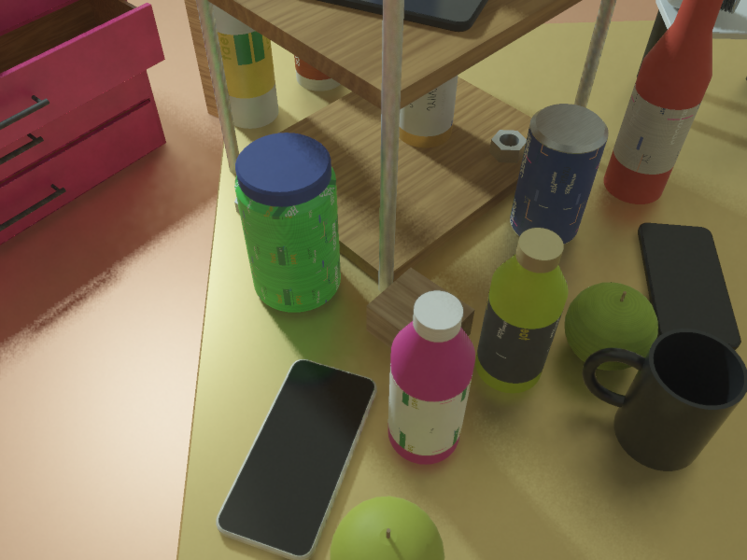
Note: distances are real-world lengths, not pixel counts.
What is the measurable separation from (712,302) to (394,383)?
12.76 inches

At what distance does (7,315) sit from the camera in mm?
1396

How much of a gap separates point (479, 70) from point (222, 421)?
0.54 m

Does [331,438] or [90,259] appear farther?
[90,259]

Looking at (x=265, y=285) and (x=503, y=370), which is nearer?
(x=503, y=370)

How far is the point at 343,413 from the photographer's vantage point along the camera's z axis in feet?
1.81

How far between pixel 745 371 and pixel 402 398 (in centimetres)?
23.2

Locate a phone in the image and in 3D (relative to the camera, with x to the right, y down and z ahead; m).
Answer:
(298, 461), at (-0.056, 0.134, 0.524)

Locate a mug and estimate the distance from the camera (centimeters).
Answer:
(661, 413), 48.4 centimeters

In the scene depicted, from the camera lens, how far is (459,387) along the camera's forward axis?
0.46 metres

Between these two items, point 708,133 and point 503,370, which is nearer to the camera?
point 503,370

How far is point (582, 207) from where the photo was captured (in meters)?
0.64

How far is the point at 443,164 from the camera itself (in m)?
0.73

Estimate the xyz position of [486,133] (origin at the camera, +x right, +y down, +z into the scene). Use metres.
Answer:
(0.122, -0.157, 0.761)

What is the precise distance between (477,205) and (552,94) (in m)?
0.23

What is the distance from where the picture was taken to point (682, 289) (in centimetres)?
63.2

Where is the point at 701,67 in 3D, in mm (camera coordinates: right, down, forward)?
(279, -181, 602)

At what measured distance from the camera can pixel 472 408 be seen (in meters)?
0.56

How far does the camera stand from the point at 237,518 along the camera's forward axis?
49.6 centimetres
